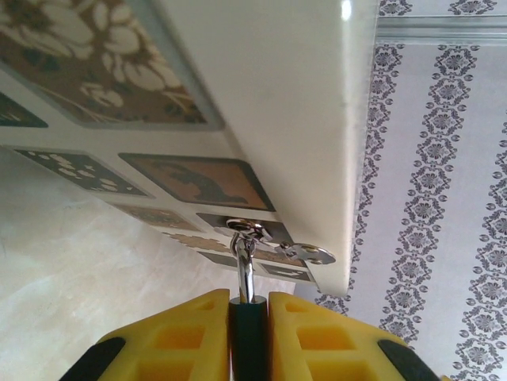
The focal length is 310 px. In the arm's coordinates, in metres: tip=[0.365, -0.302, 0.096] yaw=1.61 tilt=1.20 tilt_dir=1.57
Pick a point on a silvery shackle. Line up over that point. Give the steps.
Silvery shackle: at (244, 266)
Where the gripper would land: (63, 246)
Gap right in the picture ≈ 0.004 m
Gap up in the picture ≈ 0.011 m, after correcting for the viewing angle (in raw pixels, the point is below the landing spot)
Picture right, in the arm's axes = (cos(yaw), sin(yaw)) = (cos(1.61), sin(1.61)) = (-0.039, 0.999)
Picture up, in the arm's axes = (-sin(yaw), cos(yaw)) = (-0.999, -0.039)
Move = gap right × picture right + gap up × picture up = 0.004 × (-0.039, 0.999) + 0.011 × (-0.999, -0.039) = (-0.011, 0.004) m
New position = tip + move = (0.365, -0.302) + (-0.011, 0.004) = (0.354, -0.298) m
Length of the move = √((-0.011)² + 0.004²) = 0.012 m
Lined up to begin with (within 0.02 m)? 0.012 < 0.02, so yes
